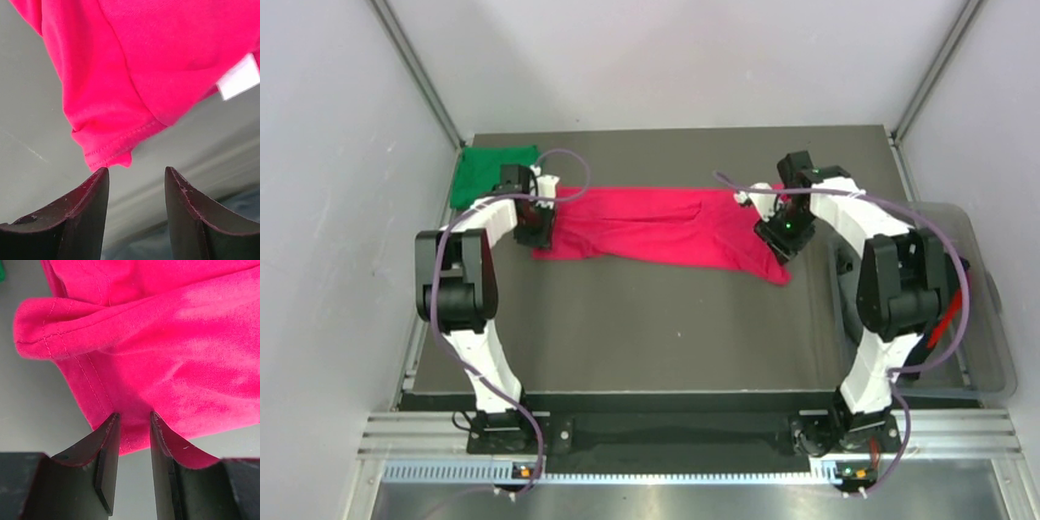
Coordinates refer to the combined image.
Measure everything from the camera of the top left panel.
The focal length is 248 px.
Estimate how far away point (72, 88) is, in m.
0.14
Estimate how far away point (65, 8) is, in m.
0.12
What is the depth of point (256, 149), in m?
0.20
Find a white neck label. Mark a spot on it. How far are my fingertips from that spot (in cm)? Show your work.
Where the fingertips would meet: at (136, 171), depth: about 14.9 cm
White neck label: at (238, 78), depth: about 14.5 cm
Forward = object depth - fingertip depth = 14.5 - 14.9 = -0.4 cm
Right of the fingertips: about 6.1 cm
Down from the fingertips: about -5.5 cm
Total distance = sqrt(forward^2 + right^2 + down^2) = sqrt((-0.4)^2 + 6.1^2 + (-5.5)^2) = 8.2 cm
